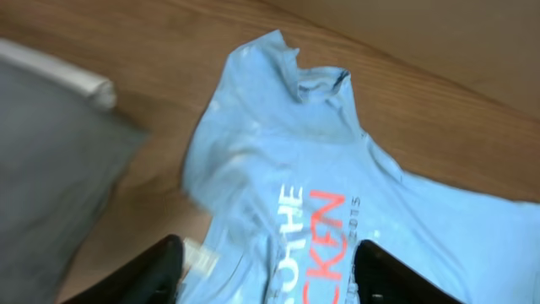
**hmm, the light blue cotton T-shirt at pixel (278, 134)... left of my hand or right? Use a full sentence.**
For alignment with the light blue cotton T-shirt at pixel (278, 134), the direction of travel is right.

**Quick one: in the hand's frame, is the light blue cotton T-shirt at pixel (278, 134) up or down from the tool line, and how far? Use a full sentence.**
The up/down offset of the light blue cotton T-shirt at pixel (278, 134) from the tool axis, in the tool frame, is 2.7in down.

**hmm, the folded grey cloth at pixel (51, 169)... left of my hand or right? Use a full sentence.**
For alignment with the folded grey cloth at pixel (51, 169), the direction of travel is left.

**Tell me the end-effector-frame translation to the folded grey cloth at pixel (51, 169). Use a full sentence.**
The TCP reaches the folded grey cloth at pixel (51, 169) after a tool-frame translation of 7.7in left, 1.9in down and 5.5in forward.

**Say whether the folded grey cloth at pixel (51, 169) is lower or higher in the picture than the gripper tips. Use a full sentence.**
The folded grey cloth at pixel (51, 169) is higher in the picture.

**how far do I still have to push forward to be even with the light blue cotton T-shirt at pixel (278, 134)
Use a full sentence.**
The axial distance from the jaws to the light blue cotton T-shirt at pixel (278, 134) is 10.6in.

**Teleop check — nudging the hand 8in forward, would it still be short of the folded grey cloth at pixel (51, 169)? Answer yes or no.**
No.

